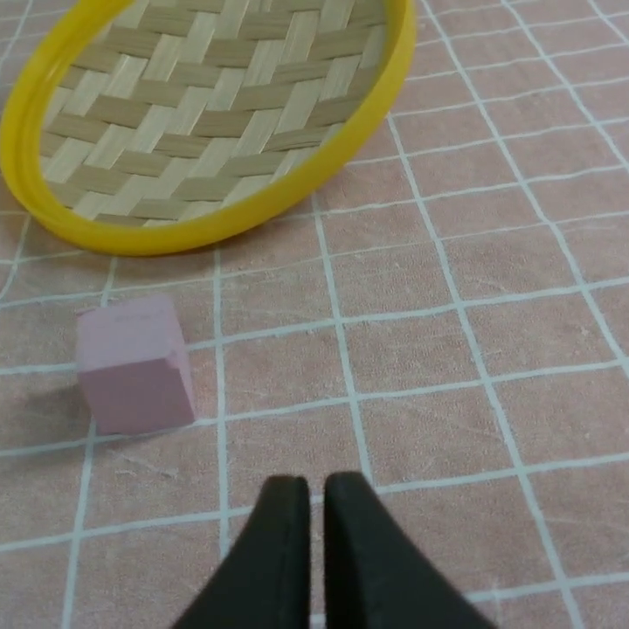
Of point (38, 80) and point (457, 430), point (457, 430) is lower.
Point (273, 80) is 1.3 inches above the table.
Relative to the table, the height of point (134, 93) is 0.8 inches.
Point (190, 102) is 0.8 inches above the table.
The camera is 8.4 inches above the table.
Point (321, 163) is 1.3 inches above the table.
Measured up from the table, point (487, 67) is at 0.0 inches.
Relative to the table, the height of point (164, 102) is 0.7 inches.
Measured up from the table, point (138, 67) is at 1.0 inches.
